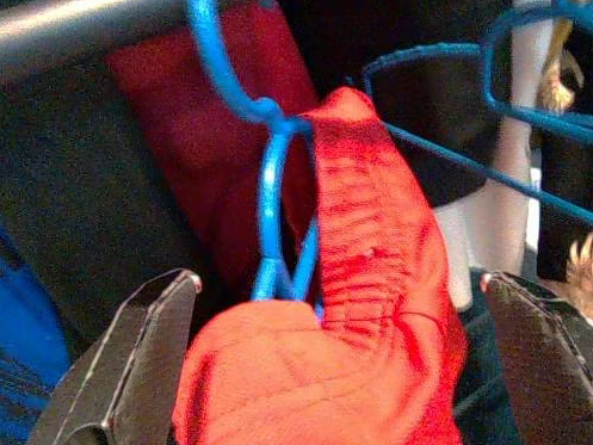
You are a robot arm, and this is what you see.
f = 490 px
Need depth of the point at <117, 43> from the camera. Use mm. Roughly 144mm.
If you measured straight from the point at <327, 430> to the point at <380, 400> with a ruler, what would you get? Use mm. ~28mm
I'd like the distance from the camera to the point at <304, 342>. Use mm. Around 144mm.
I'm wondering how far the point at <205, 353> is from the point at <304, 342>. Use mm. My estimate is 29mm.
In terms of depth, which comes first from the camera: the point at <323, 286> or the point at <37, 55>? The point at <37, 55> is closer to the camera.
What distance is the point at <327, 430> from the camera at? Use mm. 121mm or so.
